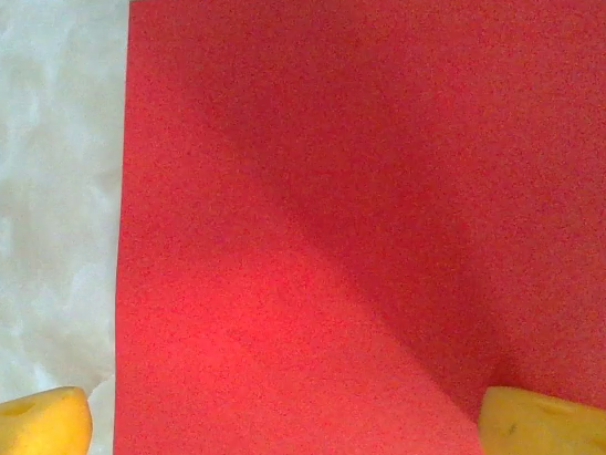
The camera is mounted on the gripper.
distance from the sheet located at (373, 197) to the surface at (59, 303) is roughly 4.6 inches
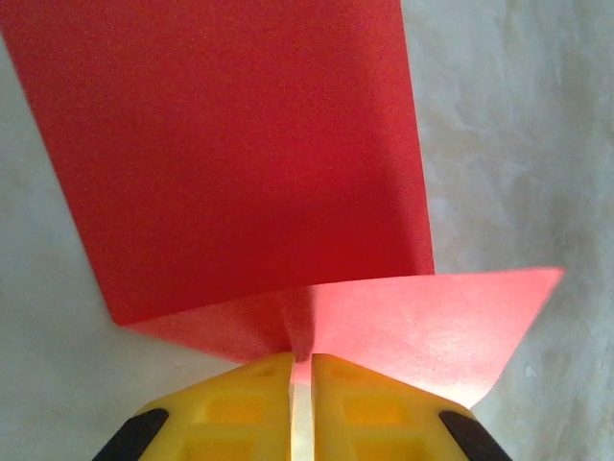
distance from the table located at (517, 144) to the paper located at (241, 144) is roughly 5.2 inches
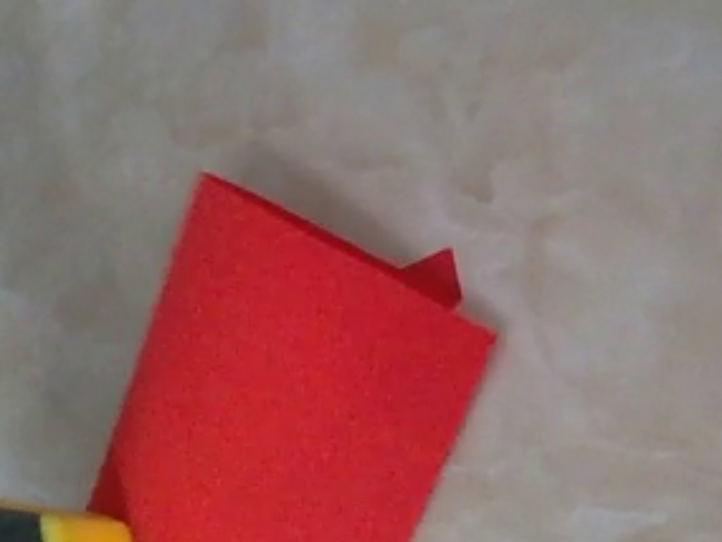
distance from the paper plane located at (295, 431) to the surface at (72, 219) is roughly 5.3 inches
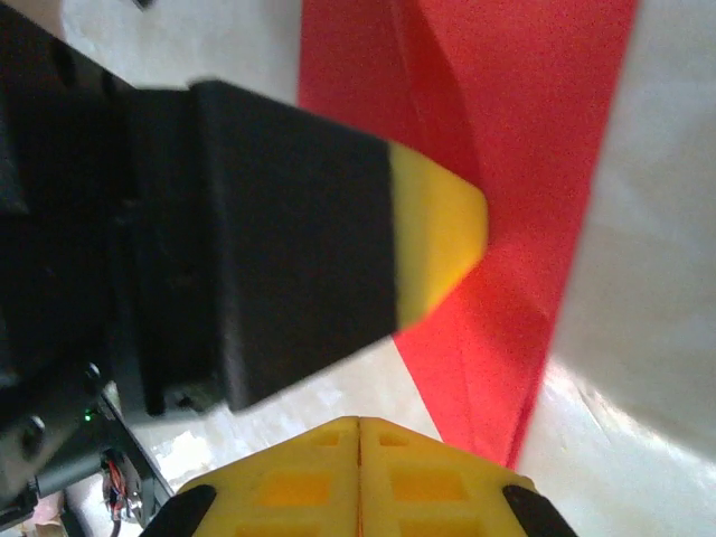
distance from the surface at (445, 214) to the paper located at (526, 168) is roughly 1.0 inches
